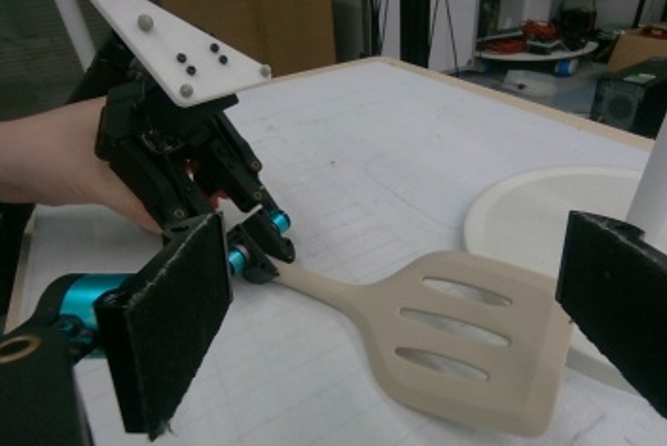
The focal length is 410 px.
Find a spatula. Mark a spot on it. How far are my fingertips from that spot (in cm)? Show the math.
Where the fingertips would meet: pixel (382, 241), depth ~ 11.2 cm
Spatula: pixel (480, 380), depth ~ 17.3 cm
Forward = object depth - fingertip depth = 17.3 - 11.2 = 6.1 cm
Right of the fingertips ~ 4.6 cm
Down from the fingertips ~ 6.2 cm
Total distance = sqrt(forward**2 + right**2 + down**2) = sqrt(6.1**2 + 4.6**2 + 6.2**2) = 9.8 cm
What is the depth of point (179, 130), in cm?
22.7
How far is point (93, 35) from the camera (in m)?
2.07
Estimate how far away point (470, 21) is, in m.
2.45
